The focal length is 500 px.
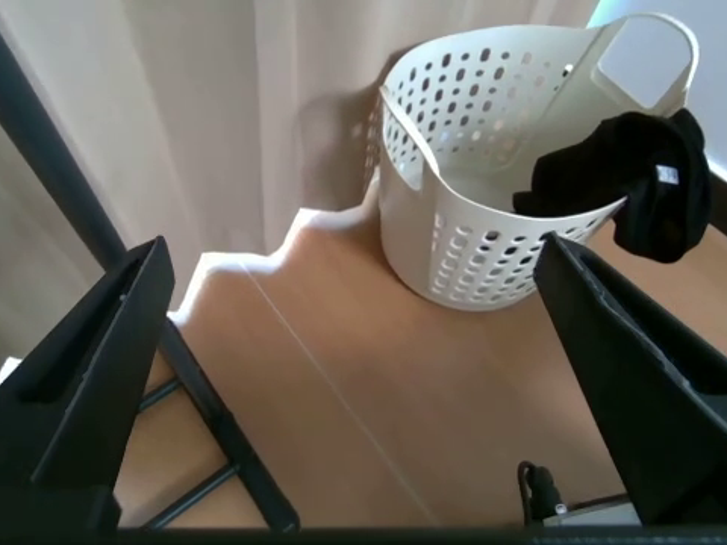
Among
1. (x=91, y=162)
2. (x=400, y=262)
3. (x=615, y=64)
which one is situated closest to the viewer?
(x=91, y=162)

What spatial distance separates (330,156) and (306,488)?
0.525 meters

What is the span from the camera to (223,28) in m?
0.514

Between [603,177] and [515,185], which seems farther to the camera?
[515,185]

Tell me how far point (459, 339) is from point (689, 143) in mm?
429

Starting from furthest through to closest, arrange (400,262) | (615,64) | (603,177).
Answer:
1. (615,64)
2. (400,262)
3. (603,177)

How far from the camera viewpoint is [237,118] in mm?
619

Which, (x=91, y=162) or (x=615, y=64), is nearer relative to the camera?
(x=91, y=162)

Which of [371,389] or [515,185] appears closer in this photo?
[371,389]

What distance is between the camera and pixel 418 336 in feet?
2.834

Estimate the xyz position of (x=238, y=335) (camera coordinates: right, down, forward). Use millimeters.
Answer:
(-215, 108, 837)

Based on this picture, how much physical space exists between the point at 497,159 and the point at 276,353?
1.859 feet

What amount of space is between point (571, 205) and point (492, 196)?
26.7 centimetres

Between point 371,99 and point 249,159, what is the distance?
211mm

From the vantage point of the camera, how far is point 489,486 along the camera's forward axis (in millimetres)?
746

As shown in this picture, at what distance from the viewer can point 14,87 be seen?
224 mm

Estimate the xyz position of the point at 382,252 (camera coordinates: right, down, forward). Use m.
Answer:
(0.034, -0.039, 0.951)

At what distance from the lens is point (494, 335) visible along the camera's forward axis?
0.878m

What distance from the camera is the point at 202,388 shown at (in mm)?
752

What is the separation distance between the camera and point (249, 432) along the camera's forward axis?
753 mm

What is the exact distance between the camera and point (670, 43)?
943 millimetres

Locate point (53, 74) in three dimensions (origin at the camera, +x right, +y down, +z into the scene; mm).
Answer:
(-274, -175, 415)

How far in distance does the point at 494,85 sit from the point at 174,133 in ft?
1.805
